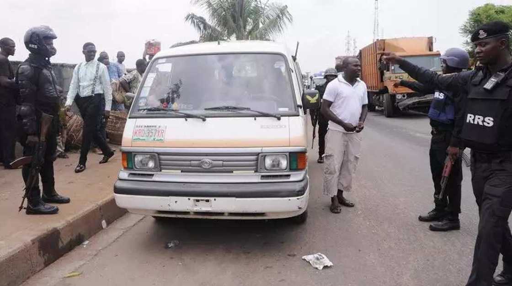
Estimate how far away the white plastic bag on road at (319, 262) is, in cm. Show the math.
Endpoints: (301, 257), (333, 265)
True span: about 28.6 cm
Apparent span = sqrt((333 - 301)^2 + (265 - 257)^2) = 33 px
Focal length: about 420 px
Distance = focal length * true span / apparent span = 420 * 28.6 / 33 = 364.0 cm
